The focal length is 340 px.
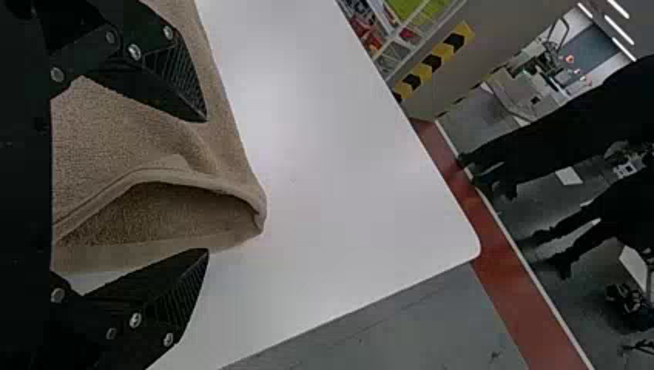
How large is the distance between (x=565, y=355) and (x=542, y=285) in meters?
0.51

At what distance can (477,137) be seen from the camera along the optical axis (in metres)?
3.66

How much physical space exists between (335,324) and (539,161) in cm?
218.2

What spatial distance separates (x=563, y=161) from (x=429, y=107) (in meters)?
1.09

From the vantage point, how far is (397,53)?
1992 mm

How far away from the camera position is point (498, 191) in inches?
115.30

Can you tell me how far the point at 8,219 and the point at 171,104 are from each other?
10.0 centimetres

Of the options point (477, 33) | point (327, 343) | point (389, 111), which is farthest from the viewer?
point (477, 33)

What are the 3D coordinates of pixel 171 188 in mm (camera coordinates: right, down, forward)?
(-118, 4, 247)

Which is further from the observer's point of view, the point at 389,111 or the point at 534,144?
the point at 534,144

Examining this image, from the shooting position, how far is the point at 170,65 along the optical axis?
0.16 m

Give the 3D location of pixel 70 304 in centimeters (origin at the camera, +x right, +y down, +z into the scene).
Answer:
(-8.2, 3.8, 10.3)

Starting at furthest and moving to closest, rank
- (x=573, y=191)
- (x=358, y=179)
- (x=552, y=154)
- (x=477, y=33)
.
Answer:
(x=573, y=191), (x=552, y=154), (x=477, y=33), (x=358, y=179)

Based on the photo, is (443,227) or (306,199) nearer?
(306,199)

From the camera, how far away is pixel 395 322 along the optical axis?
144.5cm

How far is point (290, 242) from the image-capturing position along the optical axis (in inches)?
11.71

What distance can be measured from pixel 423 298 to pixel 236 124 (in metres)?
1.55

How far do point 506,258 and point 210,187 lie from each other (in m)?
2.70

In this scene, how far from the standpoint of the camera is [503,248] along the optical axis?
2.53 m

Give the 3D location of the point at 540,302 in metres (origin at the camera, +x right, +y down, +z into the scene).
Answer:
(1.511, 0.866, 2.406)

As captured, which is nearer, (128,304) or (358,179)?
(128,304)

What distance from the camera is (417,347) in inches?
56.79

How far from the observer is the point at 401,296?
155.8 centimetres
